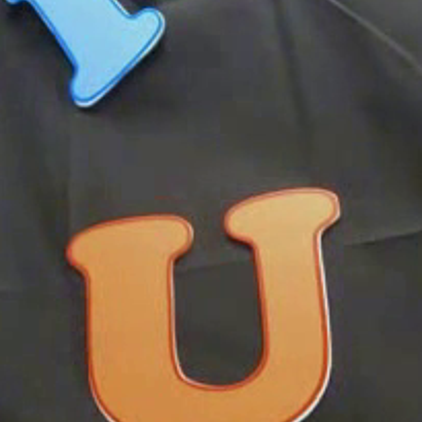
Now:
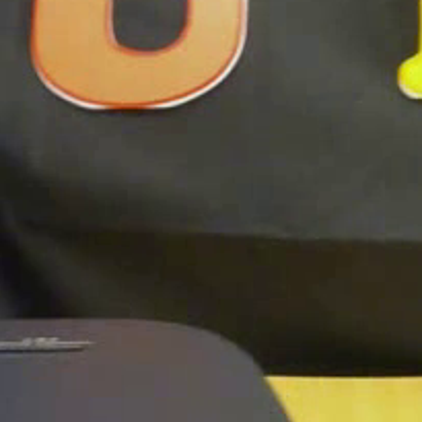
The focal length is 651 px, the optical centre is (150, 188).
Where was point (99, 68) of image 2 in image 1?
[170, 406]
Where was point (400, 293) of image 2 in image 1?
out of view
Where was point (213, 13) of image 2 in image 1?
[292, 337]
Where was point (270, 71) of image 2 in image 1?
[364, 397]
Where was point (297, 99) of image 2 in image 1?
out of view
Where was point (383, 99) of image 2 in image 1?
out of view
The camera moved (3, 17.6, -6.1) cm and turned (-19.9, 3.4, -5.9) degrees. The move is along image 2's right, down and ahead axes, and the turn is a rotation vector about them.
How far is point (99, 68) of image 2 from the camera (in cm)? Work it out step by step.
Match in image 1: (170, 406)
Lens distortion: too large to triangulate
Depth: about 76.9 cm
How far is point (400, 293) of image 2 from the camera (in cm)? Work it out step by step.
Match in image 1: out of view, so can't triangulate
Depth: about 67.2 cm
